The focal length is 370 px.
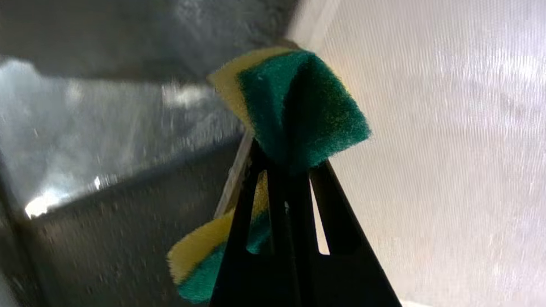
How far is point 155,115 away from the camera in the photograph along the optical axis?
0.354 m

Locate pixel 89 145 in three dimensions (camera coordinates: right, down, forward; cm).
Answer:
(-16.0, -0.7, 31.4)

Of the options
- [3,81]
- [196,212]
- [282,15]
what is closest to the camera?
[3,81]

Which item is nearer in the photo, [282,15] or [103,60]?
[103,60]

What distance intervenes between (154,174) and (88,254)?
99 millimetres

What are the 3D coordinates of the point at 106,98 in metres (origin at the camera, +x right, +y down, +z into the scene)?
(-0.146, -0.048, 0.318)

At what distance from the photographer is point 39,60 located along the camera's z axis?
0.269m

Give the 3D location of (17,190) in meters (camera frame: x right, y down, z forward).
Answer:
(-0.200, 0.029, 0.278)

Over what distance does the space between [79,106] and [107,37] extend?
0.062m

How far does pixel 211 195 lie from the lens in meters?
0.341

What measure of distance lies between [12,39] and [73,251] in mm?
160

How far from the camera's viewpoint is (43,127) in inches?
11.20

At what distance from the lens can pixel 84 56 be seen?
0.293 meters

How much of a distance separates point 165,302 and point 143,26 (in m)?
0.229

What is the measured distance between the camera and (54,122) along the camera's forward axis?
290 millimetres

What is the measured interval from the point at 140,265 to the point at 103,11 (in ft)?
0.667

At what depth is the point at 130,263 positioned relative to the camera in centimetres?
27.2

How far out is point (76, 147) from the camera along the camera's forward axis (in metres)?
0.307

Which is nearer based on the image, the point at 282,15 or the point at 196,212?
the point at 196,212

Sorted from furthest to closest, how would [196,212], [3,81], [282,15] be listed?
[282,15] > [196,212] > [3,81]

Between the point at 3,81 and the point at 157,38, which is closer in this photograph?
the point at 3,81

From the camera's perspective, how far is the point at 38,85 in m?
0.274

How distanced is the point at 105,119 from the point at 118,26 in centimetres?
8.1
